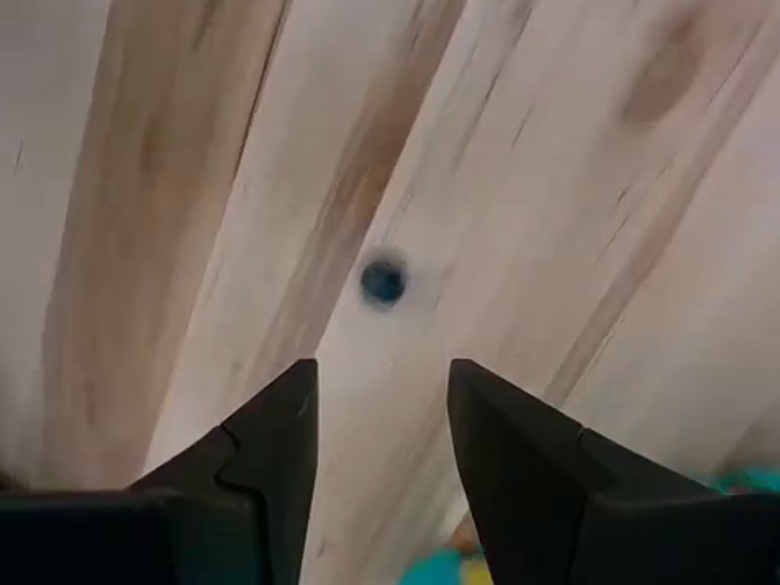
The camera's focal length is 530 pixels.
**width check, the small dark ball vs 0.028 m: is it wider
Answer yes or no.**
no

